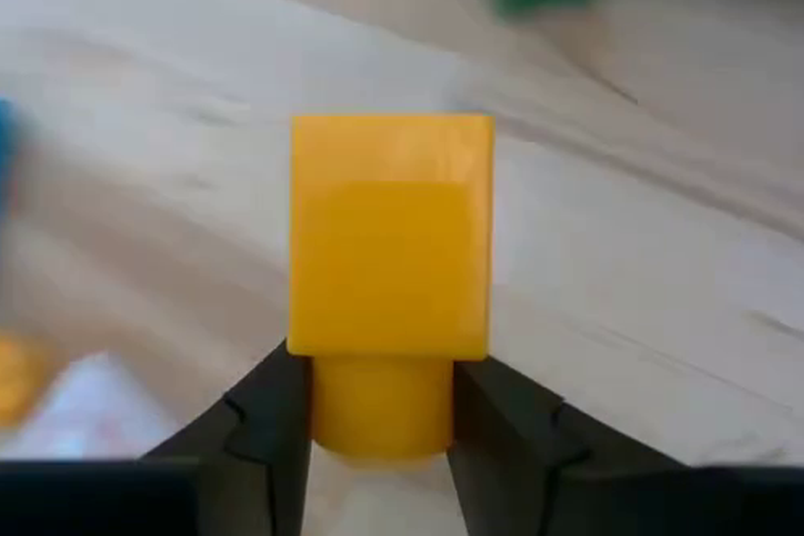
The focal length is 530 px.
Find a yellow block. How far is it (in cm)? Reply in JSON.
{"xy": [391, 281], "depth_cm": 8.3}
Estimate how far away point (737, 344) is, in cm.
14.9
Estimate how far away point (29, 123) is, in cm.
22.5
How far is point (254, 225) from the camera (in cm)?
19.2
